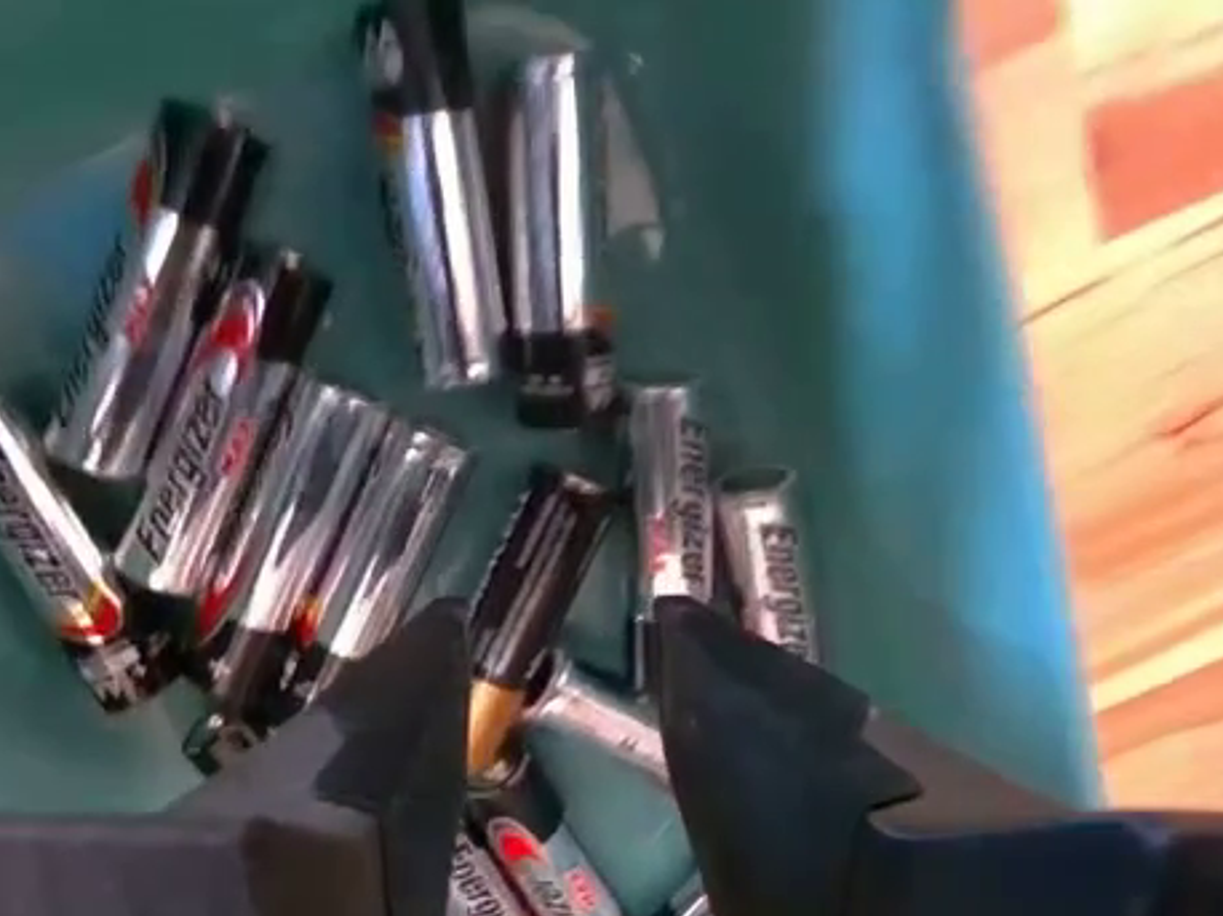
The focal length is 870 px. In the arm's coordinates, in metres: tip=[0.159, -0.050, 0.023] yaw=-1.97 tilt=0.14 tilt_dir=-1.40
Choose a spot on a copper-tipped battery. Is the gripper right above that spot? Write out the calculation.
Copper-tipped battery: pixel (556, 524)
Where the gripper would land: (554, 595)
Gap right in the picture ~ 0.001 m
Gap up in the picture ~ 0.009 m
Picture right, in the arm's axes = (cos(yaw), sin(yaw)) = (cos(-1.97), sin(-1.97)) = (-0.389, -0.921)
Picture up, in the arm's axes = (-sin(yaw), cos(yaw)) = (0.921, -0.389)
Move = gap right * picture right + gap up * picture up = 0.001 * (-0.389, -0.921) + 0.009 * (0.921, -0.389) = (0.008, -0.004) m
Target = tip + move = (0.159, -0.050) + (0.008, -0.004) = (0.167, -0.054) m
Distance to move = sqrt(0.008**2 + (-0.004)**2) = 0.009 m
Lined up (within 0.02 m)? 0.009 < 0.02, so yes
